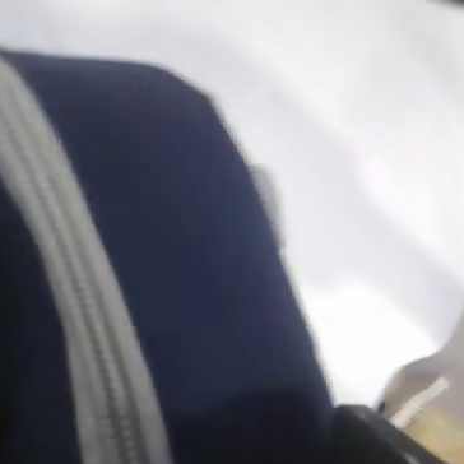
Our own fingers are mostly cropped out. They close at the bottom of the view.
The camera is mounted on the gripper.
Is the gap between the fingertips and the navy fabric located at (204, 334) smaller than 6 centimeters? yes
